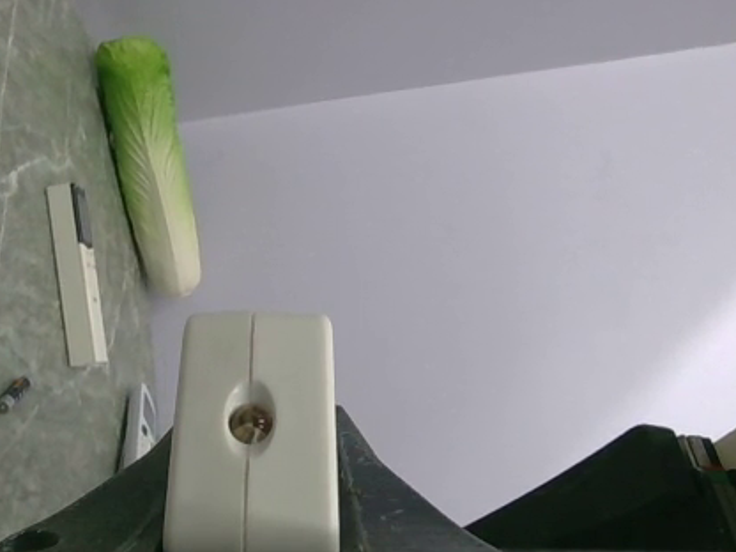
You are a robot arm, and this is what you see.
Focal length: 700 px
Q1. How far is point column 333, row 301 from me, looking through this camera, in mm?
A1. Roughly 902mm from the viewpoint.

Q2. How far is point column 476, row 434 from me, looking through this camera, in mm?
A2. Roughly 858mm from the viewpoint.

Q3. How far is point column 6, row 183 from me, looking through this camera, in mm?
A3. Roughly 485mm from the viewpoint.

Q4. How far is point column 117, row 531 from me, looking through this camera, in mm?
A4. Roughly 75mm from the viewpoint.

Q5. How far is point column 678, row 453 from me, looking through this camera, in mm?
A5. Roughly 177mm from the viewpoint.

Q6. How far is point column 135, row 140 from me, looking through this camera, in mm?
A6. Roughly 769mm from the viewpoint.

